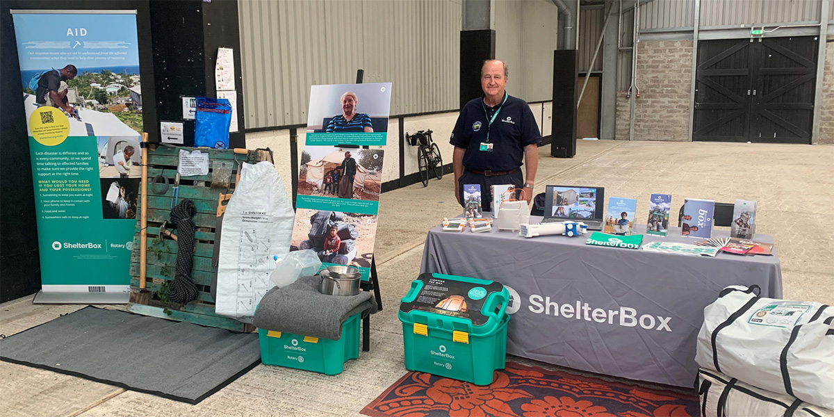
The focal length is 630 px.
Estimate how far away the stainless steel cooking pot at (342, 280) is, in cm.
316.2
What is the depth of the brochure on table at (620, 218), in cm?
316.0
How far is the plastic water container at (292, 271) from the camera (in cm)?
342.8
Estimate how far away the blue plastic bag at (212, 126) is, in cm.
395.3
